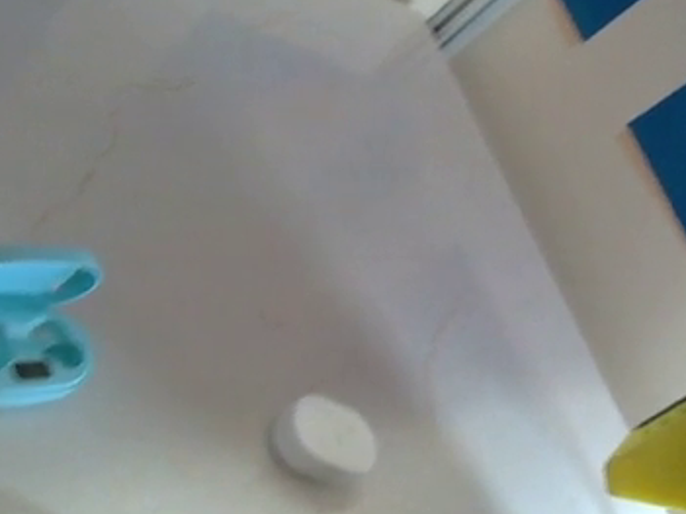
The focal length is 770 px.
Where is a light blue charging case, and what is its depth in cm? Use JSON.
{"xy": [8, 352], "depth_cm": 30.3}
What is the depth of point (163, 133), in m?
0.456
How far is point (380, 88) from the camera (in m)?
0.708
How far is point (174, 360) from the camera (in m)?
0.386
